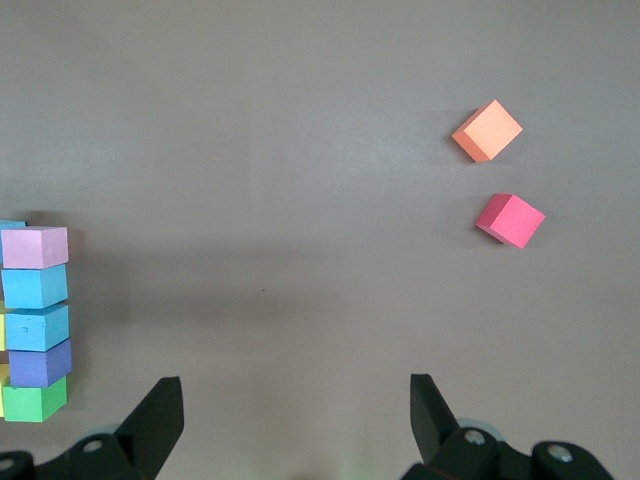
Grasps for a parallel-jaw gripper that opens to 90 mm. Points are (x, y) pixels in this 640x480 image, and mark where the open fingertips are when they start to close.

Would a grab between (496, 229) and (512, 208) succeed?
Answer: No

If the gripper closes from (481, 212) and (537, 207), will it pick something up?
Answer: Yes

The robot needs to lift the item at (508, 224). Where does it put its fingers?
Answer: [[492, 243], [522, 197]]

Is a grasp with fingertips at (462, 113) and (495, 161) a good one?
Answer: Yes

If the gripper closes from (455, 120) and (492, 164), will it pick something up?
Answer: Yes

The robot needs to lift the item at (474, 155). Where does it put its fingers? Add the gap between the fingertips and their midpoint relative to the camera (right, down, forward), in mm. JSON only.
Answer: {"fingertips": [[465, 113], [502, 152]], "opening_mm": 82, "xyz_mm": [244, -164, 582]}

